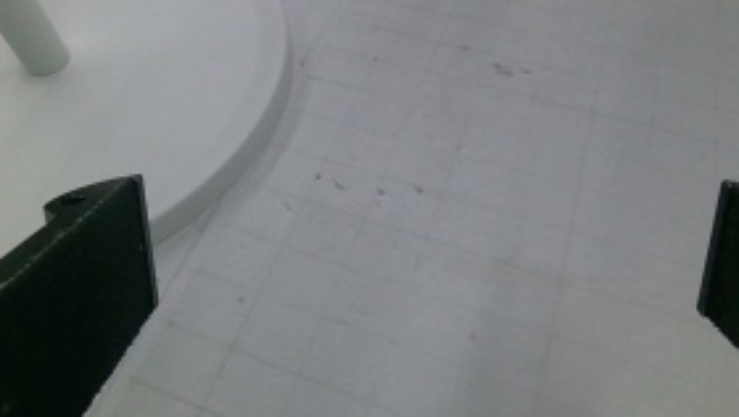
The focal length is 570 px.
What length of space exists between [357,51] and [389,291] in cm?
11.7

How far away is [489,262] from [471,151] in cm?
4.8

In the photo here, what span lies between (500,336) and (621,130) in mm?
104

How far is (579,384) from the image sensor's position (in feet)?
0.589

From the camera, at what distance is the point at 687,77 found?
24.5 centimetres

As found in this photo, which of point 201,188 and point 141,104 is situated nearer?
point 201,188

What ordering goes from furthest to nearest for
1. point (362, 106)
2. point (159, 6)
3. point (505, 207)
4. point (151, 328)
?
point (159, 6)
point (362, 106)
point (505, 207)
point (151, 328)

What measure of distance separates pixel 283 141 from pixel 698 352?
164mm

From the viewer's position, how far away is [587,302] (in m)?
0.193

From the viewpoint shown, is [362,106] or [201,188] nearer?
[201,188]

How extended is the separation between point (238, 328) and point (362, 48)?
13.7 cm

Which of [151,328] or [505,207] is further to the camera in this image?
[505,207]

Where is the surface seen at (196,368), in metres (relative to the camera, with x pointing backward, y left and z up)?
(-0.185, 0.055, -0.050)

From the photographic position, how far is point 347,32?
26.4 centimetres

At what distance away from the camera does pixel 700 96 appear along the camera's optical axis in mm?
239

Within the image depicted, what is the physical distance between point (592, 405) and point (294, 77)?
17.1 centimetres

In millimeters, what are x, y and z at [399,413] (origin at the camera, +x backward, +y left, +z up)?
(-177, -9, -61)

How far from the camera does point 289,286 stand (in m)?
0.199

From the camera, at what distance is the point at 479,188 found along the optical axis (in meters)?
0.218

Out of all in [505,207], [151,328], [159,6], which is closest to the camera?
[151,328]

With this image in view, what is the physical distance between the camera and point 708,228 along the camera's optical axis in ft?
0.676

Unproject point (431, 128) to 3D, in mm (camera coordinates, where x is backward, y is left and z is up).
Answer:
(-233, -25, 33)

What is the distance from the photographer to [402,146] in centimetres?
22.9
